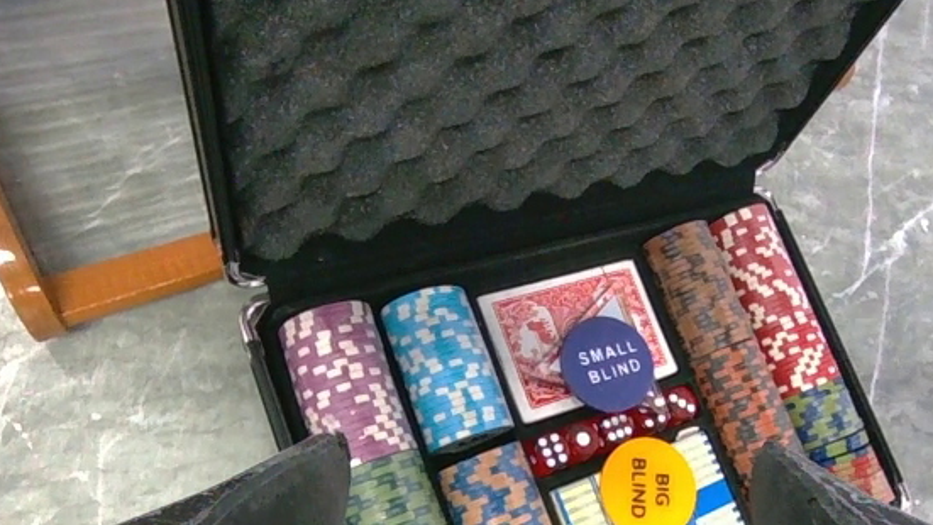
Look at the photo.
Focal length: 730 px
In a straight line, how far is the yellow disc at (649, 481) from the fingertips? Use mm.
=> approx. 206 mm
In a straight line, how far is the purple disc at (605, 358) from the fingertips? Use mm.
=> approx. 205 mm
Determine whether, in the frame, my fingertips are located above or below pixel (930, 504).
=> above
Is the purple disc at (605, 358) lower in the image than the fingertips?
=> no
